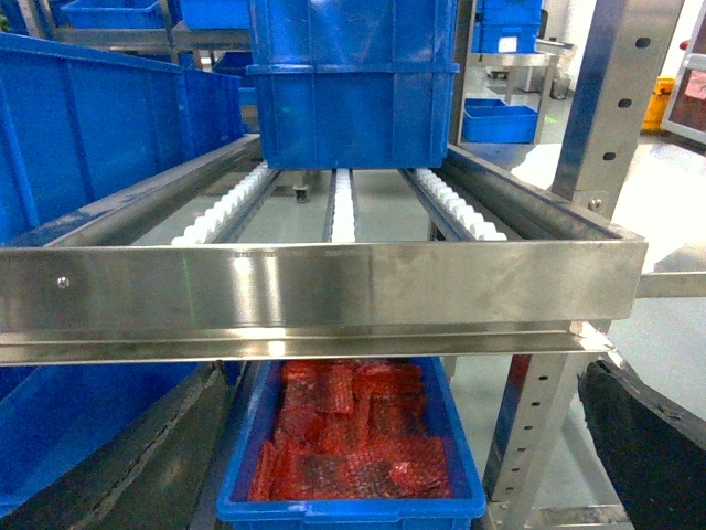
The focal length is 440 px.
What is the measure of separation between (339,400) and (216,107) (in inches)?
25.73

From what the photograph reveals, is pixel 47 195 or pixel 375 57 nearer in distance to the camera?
pixel 47 195

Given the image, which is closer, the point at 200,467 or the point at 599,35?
the point at 200,467

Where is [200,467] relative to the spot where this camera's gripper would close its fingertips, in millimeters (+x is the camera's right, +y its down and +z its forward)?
(-41, 16, -13)

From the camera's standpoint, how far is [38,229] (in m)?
0.361

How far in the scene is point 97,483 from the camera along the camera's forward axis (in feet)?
0.208

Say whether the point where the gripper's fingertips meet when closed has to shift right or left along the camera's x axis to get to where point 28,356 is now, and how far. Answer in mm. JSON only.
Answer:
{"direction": "left", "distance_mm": 268}

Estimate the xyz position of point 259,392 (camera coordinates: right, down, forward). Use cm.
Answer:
(-17.5, 20.4, 76.7)

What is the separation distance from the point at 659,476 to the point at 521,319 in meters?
0.280

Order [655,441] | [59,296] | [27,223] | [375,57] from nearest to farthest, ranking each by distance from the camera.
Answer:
[655,441]
[59,296]
[27,223]
[375,57]

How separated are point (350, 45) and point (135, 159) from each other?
37.6 centimetres

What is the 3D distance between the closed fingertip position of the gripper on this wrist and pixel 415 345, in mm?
267

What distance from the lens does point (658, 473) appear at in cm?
7.9

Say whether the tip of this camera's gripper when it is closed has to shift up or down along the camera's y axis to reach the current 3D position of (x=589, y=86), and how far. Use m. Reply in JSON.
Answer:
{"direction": "up", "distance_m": 0.198}

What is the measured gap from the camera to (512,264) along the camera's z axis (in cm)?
33.1

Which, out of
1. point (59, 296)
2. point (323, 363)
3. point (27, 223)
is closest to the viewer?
point (59, 296)

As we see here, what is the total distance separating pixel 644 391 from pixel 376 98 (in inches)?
28.06

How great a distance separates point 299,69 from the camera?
2.341 feet

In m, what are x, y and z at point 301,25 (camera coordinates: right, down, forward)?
(-0.094, -0.394, 0.699)

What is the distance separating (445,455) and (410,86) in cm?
61.1

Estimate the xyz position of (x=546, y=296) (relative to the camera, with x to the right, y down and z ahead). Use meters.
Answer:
(0.143, 0.017, 0.343)

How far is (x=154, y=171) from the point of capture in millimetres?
652

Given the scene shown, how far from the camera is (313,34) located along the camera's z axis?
704mm

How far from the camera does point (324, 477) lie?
26.94 inches

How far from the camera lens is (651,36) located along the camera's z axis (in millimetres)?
371

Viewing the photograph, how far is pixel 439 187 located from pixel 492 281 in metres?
0.340
